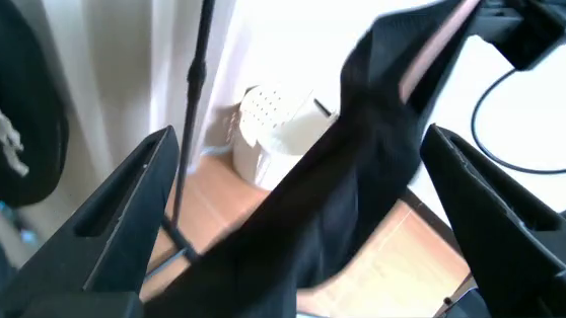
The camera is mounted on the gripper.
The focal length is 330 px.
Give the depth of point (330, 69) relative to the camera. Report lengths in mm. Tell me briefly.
From where the picture was taken, point (330, 69) is about 1454 millimetres away.
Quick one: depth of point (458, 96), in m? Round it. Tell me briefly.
From the viewpoint of this photo, point (458, 96) is 1.31 metres away.
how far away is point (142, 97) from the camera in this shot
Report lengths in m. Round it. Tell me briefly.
The z-distance from the camera to point (142, 97) is 0.86 metres.
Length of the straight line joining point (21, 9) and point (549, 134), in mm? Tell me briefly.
The estimated distance from point (549, 134) to point (21, 9) is 1502 millimetres.
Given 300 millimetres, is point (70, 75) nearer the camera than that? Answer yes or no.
No.
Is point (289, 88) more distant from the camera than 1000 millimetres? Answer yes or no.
Yes.
